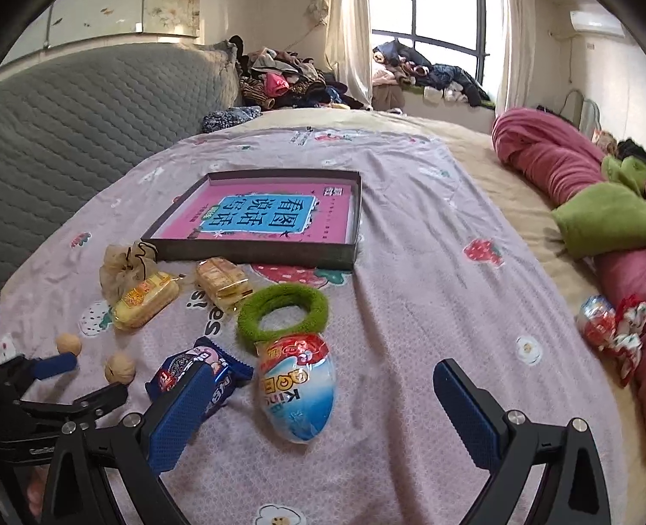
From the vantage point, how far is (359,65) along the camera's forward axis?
195.1 centimetres

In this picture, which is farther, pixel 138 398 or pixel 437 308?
pixel 437 308

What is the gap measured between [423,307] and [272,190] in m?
0.340

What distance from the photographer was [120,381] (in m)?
0.162

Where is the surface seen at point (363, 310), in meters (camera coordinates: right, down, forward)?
(0.038, 0.045, 0.240)

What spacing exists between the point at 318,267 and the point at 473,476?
0.258 metres

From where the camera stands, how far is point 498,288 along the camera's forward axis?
0.255m

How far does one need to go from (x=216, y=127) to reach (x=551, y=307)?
1.401 meters

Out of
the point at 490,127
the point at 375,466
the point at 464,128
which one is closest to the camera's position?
the point at 375,466

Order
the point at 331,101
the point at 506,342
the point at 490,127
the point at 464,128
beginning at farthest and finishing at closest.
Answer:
the point at 490,127 → the point at 331,101 → the point at 464,128 → the point at 506,342

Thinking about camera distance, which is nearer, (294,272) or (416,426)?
(416,426)

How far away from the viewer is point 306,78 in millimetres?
1628

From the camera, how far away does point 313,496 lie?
4.58 inches

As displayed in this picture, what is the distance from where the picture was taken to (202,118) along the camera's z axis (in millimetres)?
1115

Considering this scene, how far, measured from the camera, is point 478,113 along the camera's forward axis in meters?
2.128

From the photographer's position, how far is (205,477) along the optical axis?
11.8cm

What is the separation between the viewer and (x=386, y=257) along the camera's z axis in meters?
0.306

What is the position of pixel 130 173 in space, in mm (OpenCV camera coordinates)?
(-573, -281, 605)

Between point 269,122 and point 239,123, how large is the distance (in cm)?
16.6

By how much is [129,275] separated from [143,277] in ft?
0.067

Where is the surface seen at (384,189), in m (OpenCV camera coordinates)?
(0.109, -0.133, 0.454)

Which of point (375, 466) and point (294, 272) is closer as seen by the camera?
point (375, 466)
